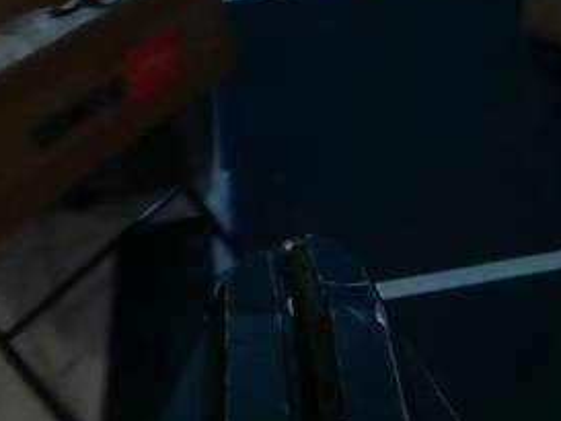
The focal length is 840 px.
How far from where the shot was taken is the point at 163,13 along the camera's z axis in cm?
100.3

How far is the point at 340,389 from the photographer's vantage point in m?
0.076

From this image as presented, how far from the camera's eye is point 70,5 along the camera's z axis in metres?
1.080

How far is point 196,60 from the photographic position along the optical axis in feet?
3.520

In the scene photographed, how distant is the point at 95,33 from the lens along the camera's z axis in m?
0.926

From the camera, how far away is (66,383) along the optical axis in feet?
4.116
